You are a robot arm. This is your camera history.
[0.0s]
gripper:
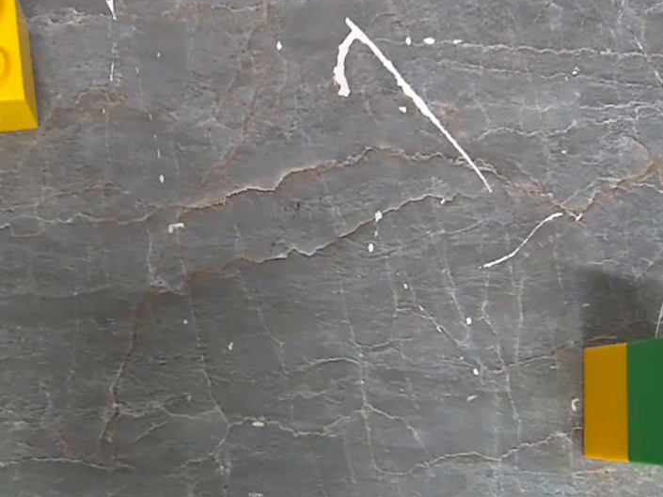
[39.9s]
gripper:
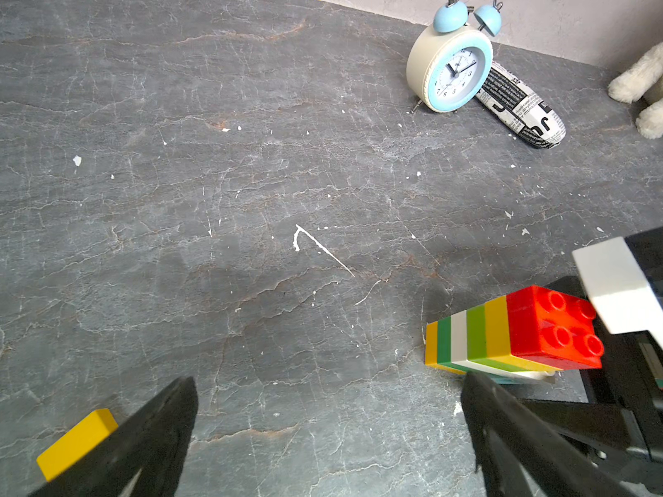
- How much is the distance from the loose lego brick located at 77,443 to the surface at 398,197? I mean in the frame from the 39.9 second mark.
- 29.9cm
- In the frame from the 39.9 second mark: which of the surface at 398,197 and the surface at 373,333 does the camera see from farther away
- the surface at 398,197
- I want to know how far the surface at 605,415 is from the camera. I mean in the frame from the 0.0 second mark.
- 19.5cm
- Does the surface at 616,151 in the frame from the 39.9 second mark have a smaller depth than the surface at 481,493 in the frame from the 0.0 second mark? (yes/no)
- no
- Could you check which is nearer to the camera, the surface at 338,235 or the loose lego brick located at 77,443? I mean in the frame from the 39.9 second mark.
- the loose lego brick located at 77,443
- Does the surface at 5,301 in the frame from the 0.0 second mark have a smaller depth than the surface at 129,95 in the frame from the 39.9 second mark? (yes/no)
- yes
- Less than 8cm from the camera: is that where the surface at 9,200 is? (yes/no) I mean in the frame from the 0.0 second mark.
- no
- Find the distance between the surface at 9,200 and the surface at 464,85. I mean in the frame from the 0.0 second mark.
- 14.8cm
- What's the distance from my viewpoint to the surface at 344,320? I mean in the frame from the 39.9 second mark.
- 23.5cm
